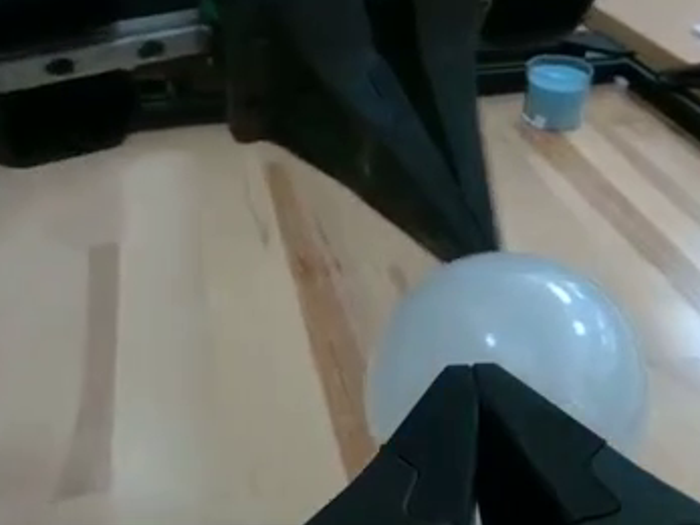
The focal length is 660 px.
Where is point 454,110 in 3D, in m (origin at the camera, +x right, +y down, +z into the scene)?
(0.025, -0.036, 0.156)

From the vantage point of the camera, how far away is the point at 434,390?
91mm

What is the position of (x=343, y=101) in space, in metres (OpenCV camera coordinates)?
(-0.001, -0.037, 0.152)

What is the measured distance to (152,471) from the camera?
10.79 inches

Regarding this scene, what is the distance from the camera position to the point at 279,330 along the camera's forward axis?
0.34 meters

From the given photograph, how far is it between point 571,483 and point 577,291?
7.4cm

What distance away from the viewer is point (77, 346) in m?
0.33

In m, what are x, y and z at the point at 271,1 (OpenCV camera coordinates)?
(-0.017, -0.056, 0.145)

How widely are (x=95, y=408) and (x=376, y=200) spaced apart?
19.6cm

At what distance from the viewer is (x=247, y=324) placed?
1.119 ft

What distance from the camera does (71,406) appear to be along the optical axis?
0.30m

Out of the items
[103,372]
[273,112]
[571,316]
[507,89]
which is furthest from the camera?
[507,89]

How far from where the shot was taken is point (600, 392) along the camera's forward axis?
12.2cm

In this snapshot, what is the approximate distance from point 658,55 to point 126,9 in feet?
1.96

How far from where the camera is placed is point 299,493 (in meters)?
0.26

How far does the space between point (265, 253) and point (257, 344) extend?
0.241ft

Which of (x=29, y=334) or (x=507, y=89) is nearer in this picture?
(x=29, y=334)

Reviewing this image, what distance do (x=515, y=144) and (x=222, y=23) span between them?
366 mm

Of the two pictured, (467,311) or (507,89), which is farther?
(507,89)

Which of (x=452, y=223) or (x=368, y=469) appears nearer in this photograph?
(x=368, y=469)

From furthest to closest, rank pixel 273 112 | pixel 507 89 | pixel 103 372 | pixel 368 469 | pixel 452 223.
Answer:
pixel 507 89, pixel 103 372, pixel 273 112, pixel 452 223, pixel 368 469

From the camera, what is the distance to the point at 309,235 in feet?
1.31

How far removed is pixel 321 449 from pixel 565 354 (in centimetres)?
17.4
